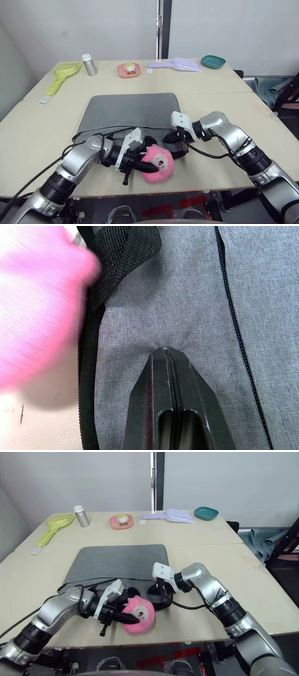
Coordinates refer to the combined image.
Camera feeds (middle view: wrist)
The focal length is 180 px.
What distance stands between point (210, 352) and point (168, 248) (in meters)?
0.064

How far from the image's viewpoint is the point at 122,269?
0.093 m

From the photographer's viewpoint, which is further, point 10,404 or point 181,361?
point 10,404

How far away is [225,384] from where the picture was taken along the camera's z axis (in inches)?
3.56

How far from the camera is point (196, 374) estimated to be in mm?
72

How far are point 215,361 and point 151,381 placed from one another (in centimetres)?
4.3

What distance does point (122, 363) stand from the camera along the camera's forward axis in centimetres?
9.7

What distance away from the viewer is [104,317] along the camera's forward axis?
0.099 m

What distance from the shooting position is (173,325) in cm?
10.2

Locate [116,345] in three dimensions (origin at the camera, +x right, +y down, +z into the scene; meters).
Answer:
(-0.017, 0.005, 0.097)

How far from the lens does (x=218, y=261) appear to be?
10.5cm

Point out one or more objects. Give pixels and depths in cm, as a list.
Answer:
- zipper (234, 319): 9.8 cm

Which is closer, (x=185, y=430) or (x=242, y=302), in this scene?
(x=185, y=430)

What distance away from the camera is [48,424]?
109 millimetres

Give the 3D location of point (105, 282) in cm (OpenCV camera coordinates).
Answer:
(-2.2, -2.7, 9.3)

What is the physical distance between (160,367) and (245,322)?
5.6 centimetres

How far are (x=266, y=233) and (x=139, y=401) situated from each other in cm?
11.6
